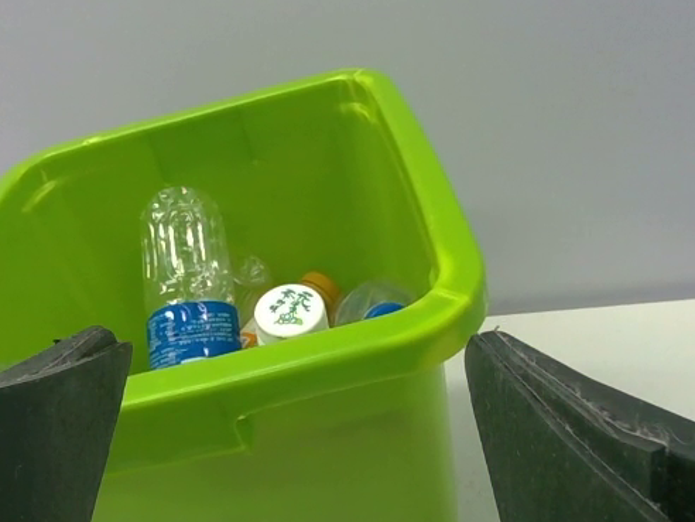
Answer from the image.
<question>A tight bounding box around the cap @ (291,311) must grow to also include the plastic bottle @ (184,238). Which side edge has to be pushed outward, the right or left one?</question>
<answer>left</answer>
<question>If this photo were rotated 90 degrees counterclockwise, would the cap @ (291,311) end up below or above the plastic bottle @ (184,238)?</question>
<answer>above</answer>
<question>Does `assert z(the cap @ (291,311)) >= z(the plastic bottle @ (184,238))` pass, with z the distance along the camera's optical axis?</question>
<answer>no</answer>
